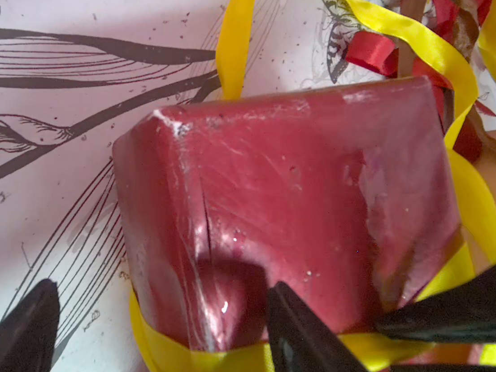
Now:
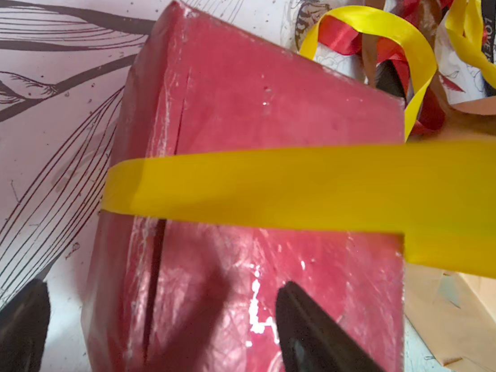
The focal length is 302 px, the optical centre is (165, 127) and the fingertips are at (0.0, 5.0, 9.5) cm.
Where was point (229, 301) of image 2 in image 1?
out of view
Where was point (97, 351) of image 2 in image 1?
out of view
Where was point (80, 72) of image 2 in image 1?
[98, 112]
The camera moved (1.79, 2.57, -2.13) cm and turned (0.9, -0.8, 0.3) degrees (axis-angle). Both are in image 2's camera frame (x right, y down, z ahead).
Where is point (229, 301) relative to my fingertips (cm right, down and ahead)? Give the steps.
Same point in image 1: out of view, so can't triangulate
Depth ≈ 10.7 cm
Right of the camera ≈ 2.3 cm
Down from the camera ≈ 5.8 cm
From the fingertips = (right, down, depth) - fingertips = (2.3, 5.8, 10.7) - (0.0, 5.0, 9.5) = (2.3, 0.8, 1.2) cm
Would closing now pinch that exact spot? maybe
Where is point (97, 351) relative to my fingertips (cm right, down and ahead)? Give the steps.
Same point in image 1: out of view, so can't triangulate
Depth ≈ 11.0 cm
Right of the camera ≈ -2.4 cm
Down from the camera ≈ 7.7 cm
From the fingertips = (right, down, depth) - fingertips = (-2.4, 7.7, 11.0) - (0.0, 5.0, 9.5) = (-2.4, 2.7, 1.5) cm
Would closing now pinch that exact spot? no
